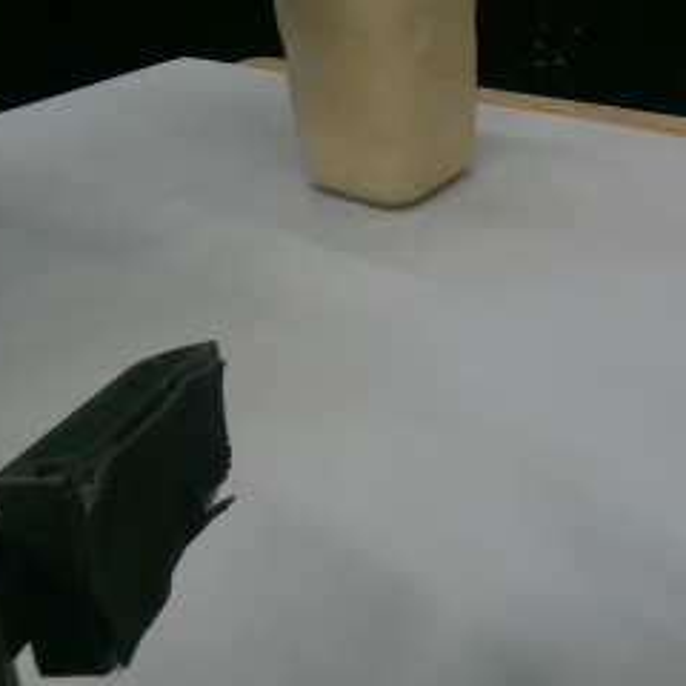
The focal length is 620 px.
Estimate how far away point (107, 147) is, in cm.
44.9
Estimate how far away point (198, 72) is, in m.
0.599
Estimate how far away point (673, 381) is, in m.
0.222
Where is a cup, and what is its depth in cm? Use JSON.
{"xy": [384, 95], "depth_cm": 29.8}
